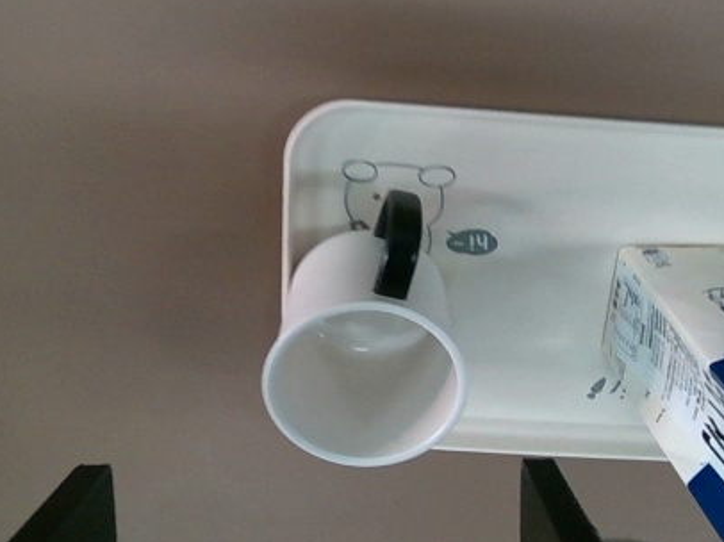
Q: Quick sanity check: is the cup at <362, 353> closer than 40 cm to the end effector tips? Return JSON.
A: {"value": true}
